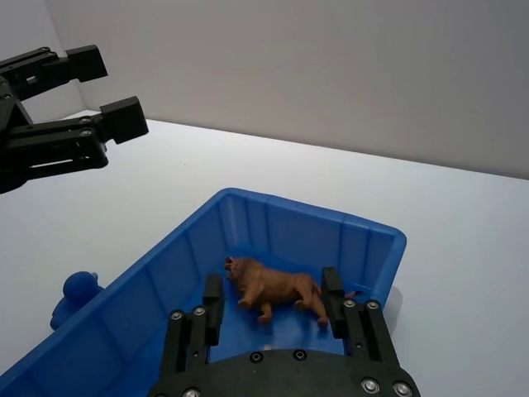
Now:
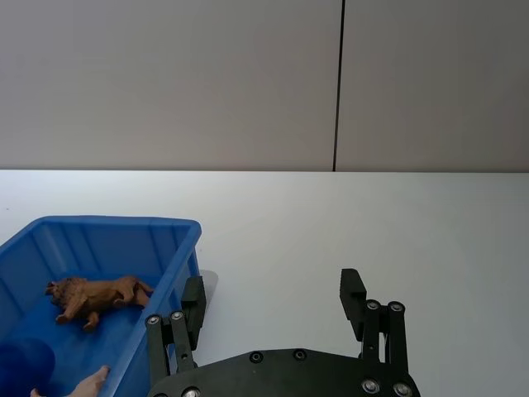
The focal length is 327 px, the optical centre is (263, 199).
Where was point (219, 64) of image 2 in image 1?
[435, 29]
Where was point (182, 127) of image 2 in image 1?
[365, 103]
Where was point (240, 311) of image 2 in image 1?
[434, 354]
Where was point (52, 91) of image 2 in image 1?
[238, 52]
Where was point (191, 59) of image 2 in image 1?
[399, 21]
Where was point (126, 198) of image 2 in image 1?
[292, 174]
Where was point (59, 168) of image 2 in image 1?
[228, 129]
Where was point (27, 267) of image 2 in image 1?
[210, 236]
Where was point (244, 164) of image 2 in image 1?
[430, 155]
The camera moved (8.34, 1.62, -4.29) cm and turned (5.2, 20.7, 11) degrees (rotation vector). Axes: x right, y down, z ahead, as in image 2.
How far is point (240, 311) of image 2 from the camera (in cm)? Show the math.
In image 1: (434, 354)
Lens distortion: small
Corrected for the turn = (434, 354) rotated by (-5.2, -20.7, -11) degrees = (333, 347)
Parallax in x = 333 - 240 = 93 px
Pixels from centre = 333 - 263 = 70 px
Depth = (focal length * move right - pixels from centre * move ahead) / parallax = (327 * 8.34 - 70 * (-4.29)) / 93 = (2727.18 - (-300.3)) / 93 = 3027.48 / 93 = 32.6 cm
